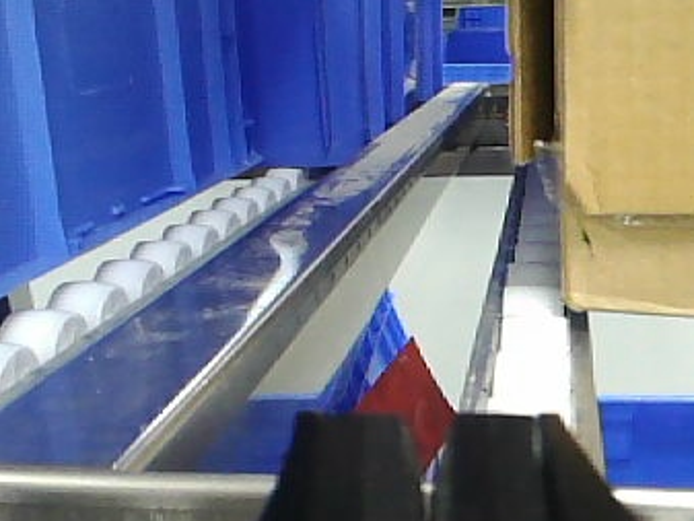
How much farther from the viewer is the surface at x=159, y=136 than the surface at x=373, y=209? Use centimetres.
7.2 cm.
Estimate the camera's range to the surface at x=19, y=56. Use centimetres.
36.8 cm.
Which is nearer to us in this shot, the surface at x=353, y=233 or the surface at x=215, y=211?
The surface at x=353, y=233.
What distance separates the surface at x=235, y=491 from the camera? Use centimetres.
17.1 cm.
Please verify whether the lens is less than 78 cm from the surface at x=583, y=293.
Yes.
